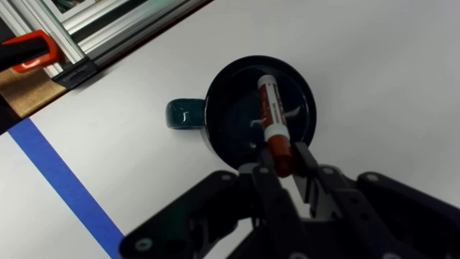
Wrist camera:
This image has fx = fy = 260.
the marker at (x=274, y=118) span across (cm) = 1.6
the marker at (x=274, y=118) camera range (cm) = 19.0
